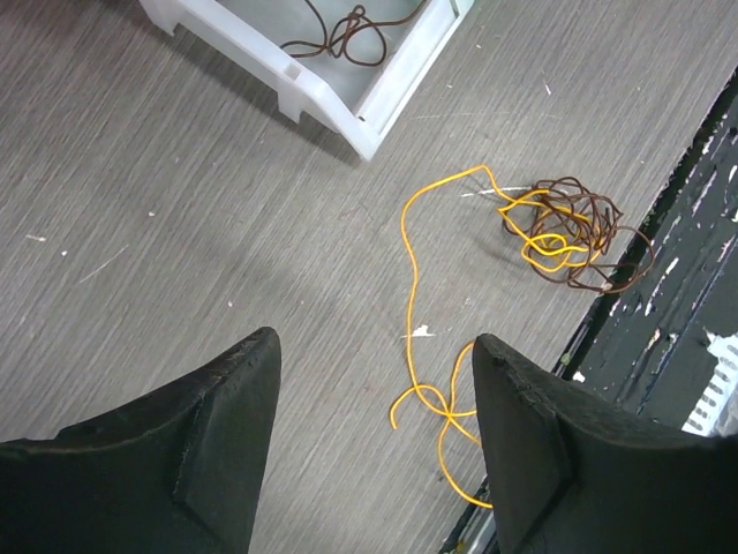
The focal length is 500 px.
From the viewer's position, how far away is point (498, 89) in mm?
339

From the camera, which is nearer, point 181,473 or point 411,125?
point 181,473

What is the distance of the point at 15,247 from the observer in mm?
300

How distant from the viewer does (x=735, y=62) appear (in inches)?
14.41

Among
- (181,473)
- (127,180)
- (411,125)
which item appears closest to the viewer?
(181,473)

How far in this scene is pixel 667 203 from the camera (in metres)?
0.364

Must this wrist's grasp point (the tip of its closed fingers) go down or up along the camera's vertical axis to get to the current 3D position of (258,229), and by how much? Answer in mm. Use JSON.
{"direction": "up", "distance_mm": 49}

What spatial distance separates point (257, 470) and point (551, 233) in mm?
282

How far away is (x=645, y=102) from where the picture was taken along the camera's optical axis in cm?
35.7

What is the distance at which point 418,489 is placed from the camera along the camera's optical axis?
34.6 cm

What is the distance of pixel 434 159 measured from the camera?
335mm

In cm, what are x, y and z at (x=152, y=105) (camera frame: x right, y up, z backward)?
(-13.2, 10.5, -30.7)

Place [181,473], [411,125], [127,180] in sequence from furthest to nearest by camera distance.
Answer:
[411,125] → [127,180] → [181,473]

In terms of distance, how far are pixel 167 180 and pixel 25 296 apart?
0.109m

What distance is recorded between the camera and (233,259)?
31.9cm

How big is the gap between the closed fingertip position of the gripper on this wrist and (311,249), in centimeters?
18.5

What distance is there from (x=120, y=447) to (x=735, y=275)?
442 mm

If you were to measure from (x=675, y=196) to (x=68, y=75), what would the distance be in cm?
41.7

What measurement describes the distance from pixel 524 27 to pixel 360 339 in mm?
242

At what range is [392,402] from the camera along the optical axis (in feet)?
1.116

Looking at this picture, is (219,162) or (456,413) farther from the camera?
(456,413)

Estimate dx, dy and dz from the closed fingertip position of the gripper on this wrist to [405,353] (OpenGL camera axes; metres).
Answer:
(0.023, -0.034, -0.190)

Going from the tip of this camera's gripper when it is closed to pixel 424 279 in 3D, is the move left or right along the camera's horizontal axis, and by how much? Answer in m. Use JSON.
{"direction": "right", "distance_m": 0.037}

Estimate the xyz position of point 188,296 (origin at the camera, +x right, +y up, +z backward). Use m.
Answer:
(-0.113, -0.012, -0.316)

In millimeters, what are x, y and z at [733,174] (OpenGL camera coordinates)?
(280, 78, -371)

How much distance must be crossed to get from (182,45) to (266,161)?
8.5 centimetres
